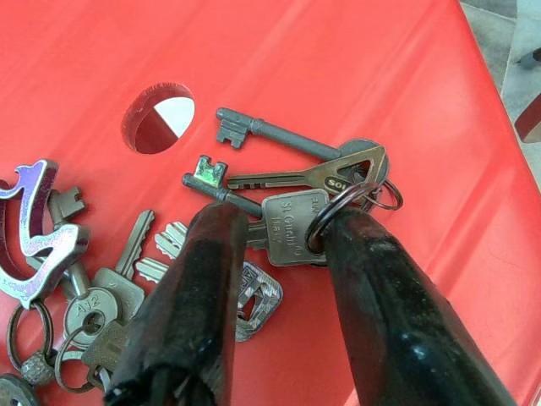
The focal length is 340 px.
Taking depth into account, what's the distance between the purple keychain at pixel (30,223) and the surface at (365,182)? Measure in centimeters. 11.5 cm.
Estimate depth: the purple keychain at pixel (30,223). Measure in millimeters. 118 mm.
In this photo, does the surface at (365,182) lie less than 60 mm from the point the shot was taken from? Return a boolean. False
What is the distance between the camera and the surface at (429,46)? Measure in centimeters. 12.9 cm.
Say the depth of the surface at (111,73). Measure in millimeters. 146 mm.
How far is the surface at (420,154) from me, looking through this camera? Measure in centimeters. 12.0 cm.
